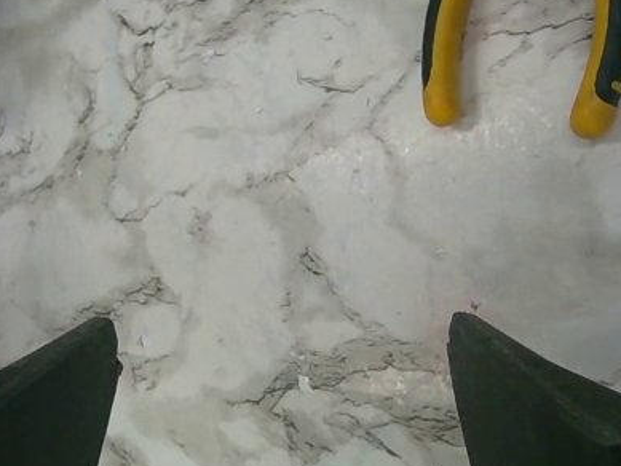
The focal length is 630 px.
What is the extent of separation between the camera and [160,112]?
0.962 ft

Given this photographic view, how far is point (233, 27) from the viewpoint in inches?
10.51

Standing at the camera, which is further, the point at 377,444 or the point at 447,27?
the point at 377,444

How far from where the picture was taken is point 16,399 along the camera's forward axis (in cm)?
9.7

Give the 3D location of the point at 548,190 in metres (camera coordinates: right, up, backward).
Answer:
(0.077, 0.014, -0.203)

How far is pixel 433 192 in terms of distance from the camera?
0.224 meters

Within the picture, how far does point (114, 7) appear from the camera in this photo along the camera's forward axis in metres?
0.305

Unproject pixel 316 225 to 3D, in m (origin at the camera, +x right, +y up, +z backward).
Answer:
(0.002, 0.003, -0.251)

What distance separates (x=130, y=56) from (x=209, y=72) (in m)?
0.052

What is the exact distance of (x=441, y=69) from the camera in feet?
0.668

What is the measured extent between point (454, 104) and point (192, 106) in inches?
5.00

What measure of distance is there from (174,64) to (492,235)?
0.535ft

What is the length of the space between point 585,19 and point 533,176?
50 millimetres

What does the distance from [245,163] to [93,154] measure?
0.323 ft

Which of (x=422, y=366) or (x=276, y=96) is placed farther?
(x=276, y=96)

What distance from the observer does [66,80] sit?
328 millimetres

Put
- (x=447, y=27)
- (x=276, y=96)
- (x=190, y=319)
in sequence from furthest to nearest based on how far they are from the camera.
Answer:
(x=190, y=319) > (x=276, y=96) > (x=447, y=27)

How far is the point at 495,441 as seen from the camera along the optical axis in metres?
0.113

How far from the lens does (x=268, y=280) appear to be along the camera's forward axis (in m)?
0.265

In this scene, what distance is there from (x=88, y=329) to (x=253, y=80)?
0.157 metres

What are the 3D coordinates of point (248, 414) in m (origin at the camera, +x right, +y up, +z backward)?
(-0.028, -0.080, -0.276)

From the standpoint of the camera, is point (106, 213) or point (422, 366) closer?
point (422, 366)

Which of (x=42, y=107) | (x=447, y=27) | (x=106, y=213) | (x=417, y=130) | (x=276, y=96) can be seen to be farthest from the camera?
(x=42, y=107)
